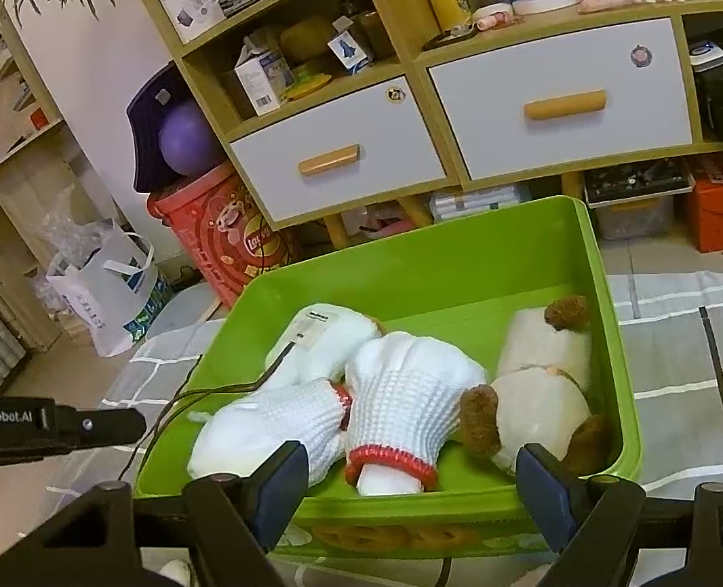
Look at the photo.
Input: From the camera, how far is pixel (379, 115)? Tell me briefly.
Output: It's 77.9 cm away.
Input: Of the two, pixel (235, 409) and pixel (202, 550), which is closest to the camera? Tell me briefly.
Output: Pixel (202, 550) is nearer the lens.
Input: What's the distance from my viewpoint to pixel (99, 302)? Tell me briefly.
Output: The camera is 133.2 cm from pixel (99, 302).
